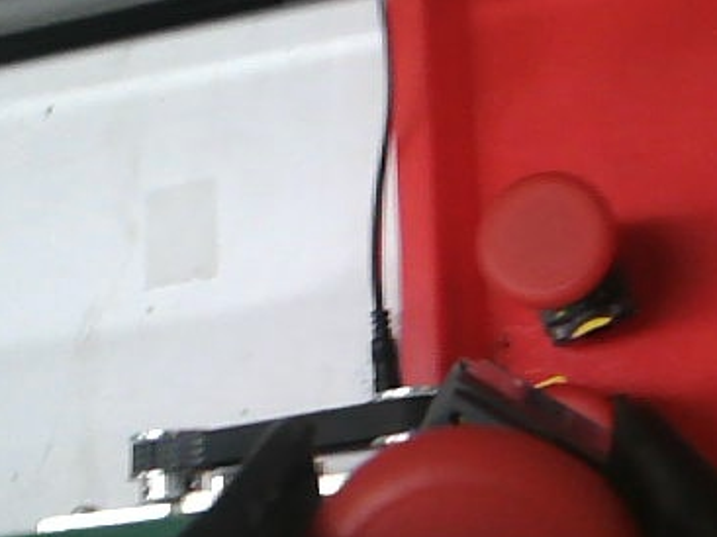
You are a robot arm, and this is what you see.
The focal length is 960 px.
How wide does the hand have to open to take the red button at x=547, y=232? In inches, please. I'd put it at 1.4in.
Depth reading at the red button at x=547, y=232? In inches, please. It's roughly 10.2in from the lens.
